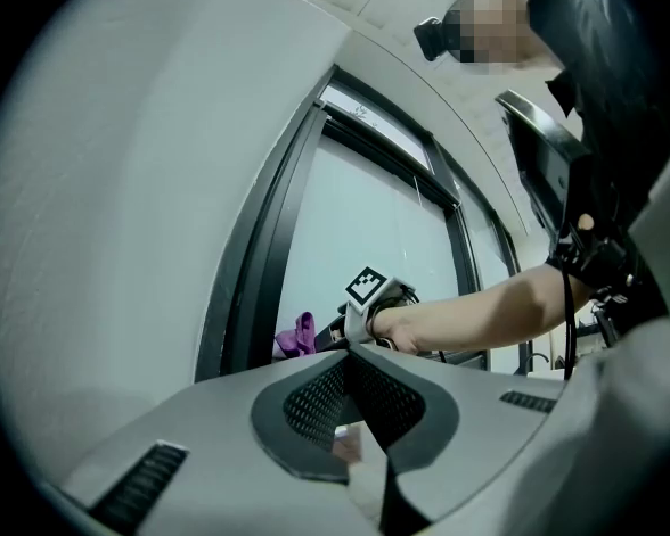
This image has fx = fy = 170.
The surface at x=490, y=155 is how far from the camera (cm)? Roughly 108.1cm.
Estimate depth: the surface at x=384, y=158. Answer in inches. I'd estimate 24.3in.
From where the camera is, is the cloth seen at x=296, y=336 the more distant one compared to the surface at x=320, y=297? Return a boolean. False
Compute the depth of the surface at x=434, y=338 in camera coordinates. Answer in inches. Maybe 7.3in.
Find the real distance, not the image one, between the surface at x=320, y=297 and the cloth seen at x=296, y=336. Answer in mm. Looks like 114mm.
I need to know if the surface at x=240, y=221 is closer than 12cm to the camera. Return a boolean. False
